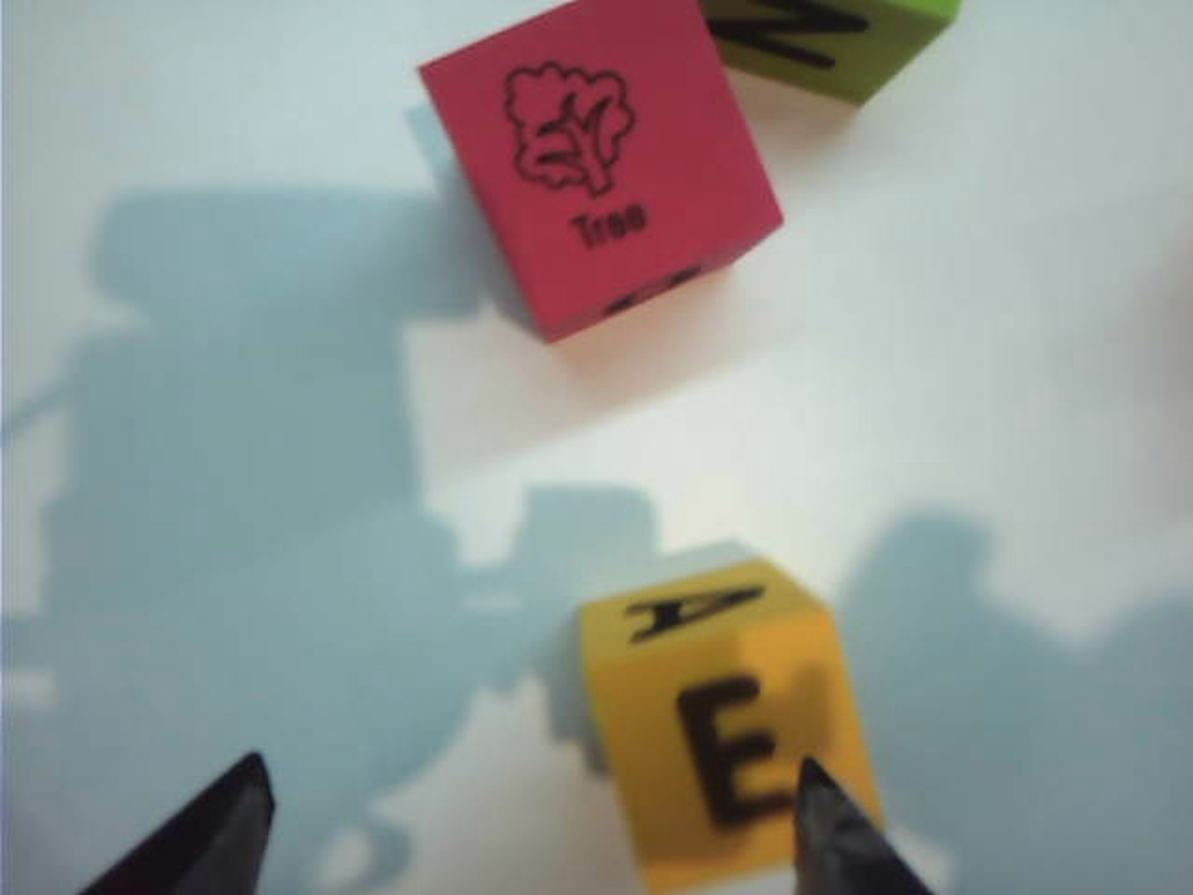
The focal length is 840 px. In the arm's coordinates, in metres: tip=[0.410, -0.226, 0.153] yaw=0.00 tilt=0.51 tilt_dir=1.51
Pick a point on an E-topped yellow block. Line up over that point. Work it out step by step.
E-topped yellow block: pixel (729, 737)
Spot straight below the gripper: (557, 600)
Offset right in the image ≈ 0.036 m
Offset up in the image ≈ -0.017 m
Image right, in the arm's axes = (cos(yaw), sin(yaw)) = (cos(0.00), sin(0.00)) = (1.000, 0.000)
Image up, in the arm's axes = (-sin(yaw), cos(yaw)) = (0.000, 1.000)
Move = offset right * image right + offset up * image up = 0.036 * (1.000, 0.000) + (-0.017) * (0.000, 1.000) = (0.036, -0.017) m
Target = tip + move = (0.410, -0.226) + (0.036, -0.017) = (0.446, -0.243) m
Length of the move = sqrt(0.036^2 + (-0.017)^2) = 0.040 m
Lined up to begin with (within 0.02 m)? 0.040 >= 0.02, so no
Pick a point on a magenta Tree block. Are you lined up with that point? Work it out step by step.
Magenta Tree block: pixel (597, 161)
Spot straight below the gripper: (557, 600)
Offset right in the image ≈ 0.007 m
Offset up in the image ≈ 0.090 m
Image right, in the arm's axes = (cos(yaw), sin(yaw)) = (cos(0.00), sin(0.00)) = (1.000, 0.000)
Image up, in the arm's axes = (-sin(yaw), cos(yaw)) = (0.000, 1.000)
Move = offset right * image right + offset up * image up = 0.007 * (1.000, 0.000) + 0.090 * (0.000, 1.000) = (0.007, 0.090) m
Target = tip + move = (0.410, -0.226) + (0.007, 0.090) = (0.417, -0.136) m
Length of the move = sqrt(0.007^2 + 0.090^2) = 0.090 m
Lined up (within 0.02 m)? 0.090 >= 0.02, so no
